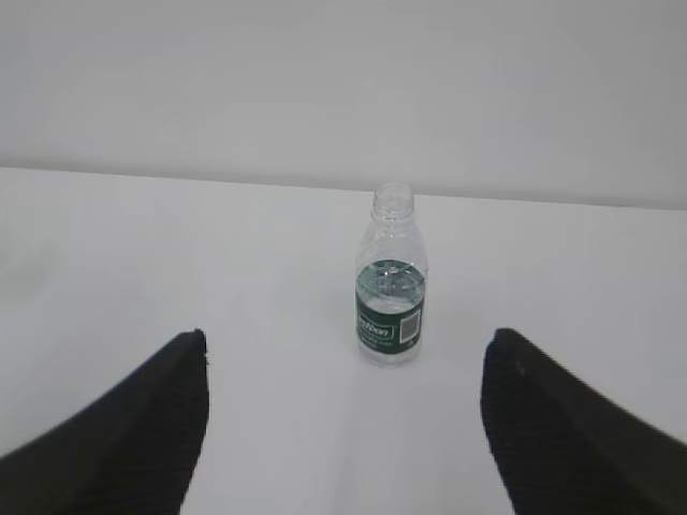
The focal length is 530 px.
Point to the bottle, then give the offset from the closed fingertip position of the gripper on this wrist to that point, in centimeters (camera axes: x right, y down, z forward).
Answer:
(392,280), offset (3.6, 0.7, 27.6)

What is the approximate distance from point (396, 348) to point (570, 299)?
19.5cm

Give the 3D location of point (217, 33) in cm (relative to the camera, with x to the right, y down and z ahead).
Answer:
(-14.0, -22.3, 57.8)

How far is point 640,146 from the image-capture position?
0.60 metres

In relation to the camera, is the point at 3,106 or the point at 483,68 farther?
the point at 3,106

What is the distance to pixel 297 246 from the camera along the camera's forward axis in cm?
59.4

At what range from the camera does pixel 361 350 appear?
1.539 feet

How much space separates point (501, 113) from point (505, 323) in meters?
0.24

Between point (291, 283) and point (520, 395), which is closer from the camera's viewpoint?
point (520, 395)

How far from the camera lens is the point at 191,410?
10.8cm

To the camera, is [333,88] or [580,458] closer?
[580,458]

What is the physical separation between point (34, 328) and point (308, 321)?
26.5cm

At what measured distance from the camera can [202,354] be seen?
11.8cm

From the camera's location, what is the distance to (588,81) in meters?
0.55

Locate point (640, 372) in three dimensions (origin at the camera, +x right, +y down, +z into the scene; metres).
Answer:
(0.251, 0.115, 0.452)

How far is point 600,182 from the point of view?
0.64 meters

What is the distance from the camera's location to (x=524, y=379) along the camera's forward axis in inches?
3.72

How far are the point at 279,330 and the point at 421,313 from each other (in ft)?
0.48
